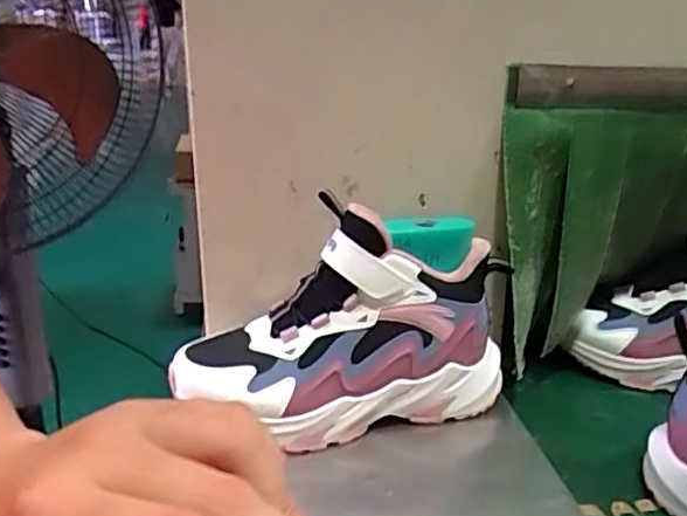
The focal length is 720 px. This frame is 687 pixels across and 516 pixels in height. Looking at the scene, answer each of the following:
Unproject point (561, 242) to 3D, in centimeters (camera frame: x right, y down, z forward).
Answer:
(17.3, -1.2, 56.1)

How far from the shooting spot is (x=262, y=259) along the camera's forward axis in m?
0.577

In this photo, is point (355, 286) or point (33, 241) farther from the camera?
point (33, 241)

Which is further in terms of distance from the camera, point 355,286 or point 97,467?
point 355,286

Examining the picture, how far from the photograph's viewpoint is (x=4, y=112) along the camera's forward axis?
2.862 feet

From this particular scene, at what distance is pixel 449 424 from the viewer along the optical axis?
506 millimetres

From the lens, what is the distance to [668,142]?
1.783 ft

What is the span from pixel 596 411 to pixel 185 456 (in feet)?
1.546

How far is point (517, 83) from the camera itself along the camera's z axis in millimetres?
534

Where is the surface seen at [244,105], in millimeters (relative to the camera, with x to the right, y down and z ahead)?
(-68, -105, 503)

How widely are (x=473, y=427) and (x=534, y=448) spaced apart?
4.9 cm

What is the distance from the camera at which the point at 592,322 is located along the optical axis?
0.617m

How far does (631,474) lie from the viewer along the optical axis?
19.02 inches

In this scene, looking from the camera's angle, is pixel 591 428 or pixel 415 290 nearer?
pixel 415 290

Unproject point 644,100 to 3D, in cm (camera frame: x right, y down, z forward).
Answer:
(22.3, -11.7, 52.5)

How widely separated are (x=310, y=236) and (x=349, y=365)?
0.345 ft

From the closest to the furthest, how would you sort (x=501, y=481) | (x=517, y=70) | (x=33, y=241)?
1. (x=501, y=481)
2. (x=517, y=70)
3. (x=33, y=241)

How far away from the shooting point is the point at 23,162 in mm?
895

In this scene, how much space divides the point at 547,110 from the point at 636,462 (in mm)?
259

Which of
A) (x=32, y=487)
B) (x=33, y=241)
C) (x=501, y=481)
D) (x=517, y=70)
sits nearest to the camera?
(x=32, y=487)

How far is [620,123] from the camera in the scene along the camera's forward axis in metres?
0.530

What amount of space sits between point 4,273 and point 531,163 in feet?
2.315

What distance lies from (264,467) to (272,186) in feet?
1.113
